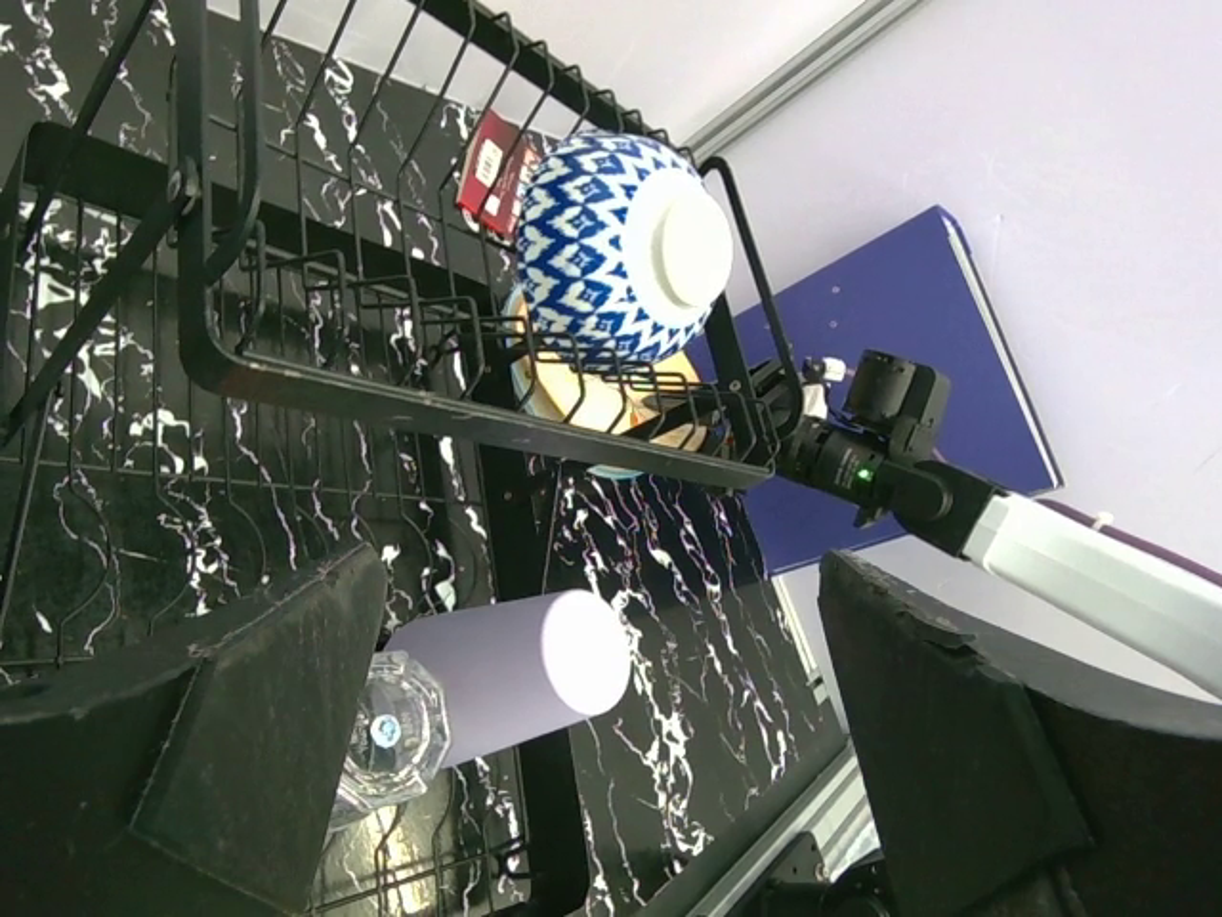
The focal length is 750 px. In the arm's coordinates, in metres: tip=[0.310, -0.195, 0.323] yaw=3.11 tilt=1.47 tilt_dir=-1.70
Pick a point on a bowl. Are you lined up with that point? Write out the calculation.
Bowl: pixel (623, 249)
Spot straight below the gripper: (114, 762)
Offset right in the image: about 0.059 m
Offset up in the image: about 0.182 m
Image right, in the arm's axes = (cos(yaw), sin(yaw)) = (cos(3.11), sin(3.11)) = (-1.000, 0.032)
Image up, in the arm's axes = (-sin(yaw), cos(yaw)) = (-0.032, -1.000)
Move = offset right * image right + offset up * image up = 0.059 * (-1.000, 0.032) + 0.182 * (-0.032, -1.000) = (-0.065, -0.180) m
Goal = tip + move = (0.310, -0.195) + (-0.065, -0.180) = (0.245, -0.375) m
Distance to move = sqrt((-0.065)^2 + (-0.180)^2) = 0.191 m
Lined up (within 0.02 m)? 0.191 >= 0.02, so no
